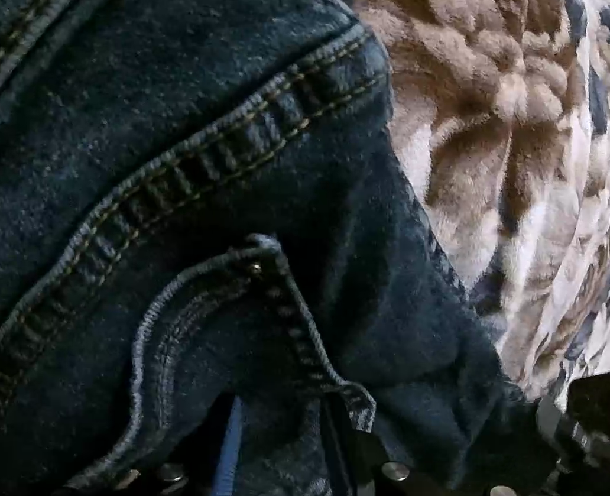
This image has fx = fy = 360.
Depth comparison of the point at [560, 208] and the jeans @ [65, 172]: the farther is the point at [560, 208].
Seen from the camera, the point at [46, 447] lies at a depth of 3 inches.
In this photo, of the point at [218, 473] and the point at [582, 244], the more distant one is the point at [582, 244].
The segment joining the point at [41, 181] and the point at [529, 319] has a length of 8 inches.
